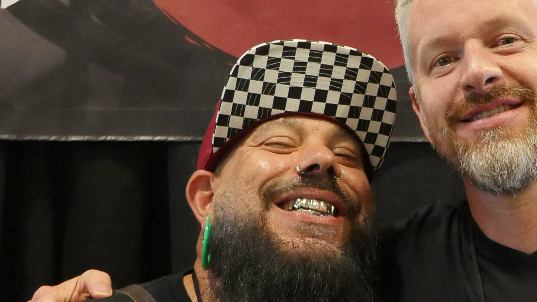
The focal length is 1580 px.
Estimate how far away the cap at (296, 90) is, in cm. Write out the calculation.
Edge pixels: (216, 106), (396, 107)
Real size ≈ 18.2 cm
Size in the image = √((396 − 216)² + (107 − 106)²) = 180 px
Depth = focal length × real size / size in the image = 1580 × 18.2 / 180 = 159.8 cm
